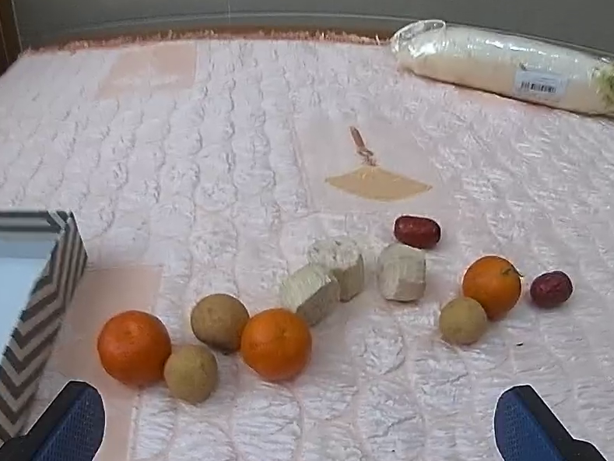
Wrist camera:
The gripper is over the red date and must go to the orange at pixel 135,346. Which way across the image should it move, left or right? left
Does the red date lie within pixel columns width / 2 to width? yes
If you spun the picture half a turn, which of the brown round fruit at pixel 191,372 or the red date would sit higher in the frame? the brown round fruit
